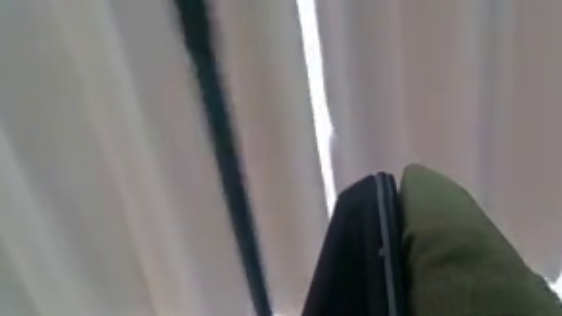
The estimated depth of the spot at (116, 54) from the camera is 76 cm.
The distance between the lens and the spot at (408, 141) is 90 cm.
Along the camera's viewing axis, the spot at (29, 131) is 83 cm out.
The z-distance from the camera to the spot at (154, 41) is 78 cm.
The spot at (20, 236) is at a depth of 94 cm.
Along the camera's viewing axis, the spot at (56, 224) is 91 cm out.
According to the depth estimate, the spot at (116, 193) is 91 cm from the camera.
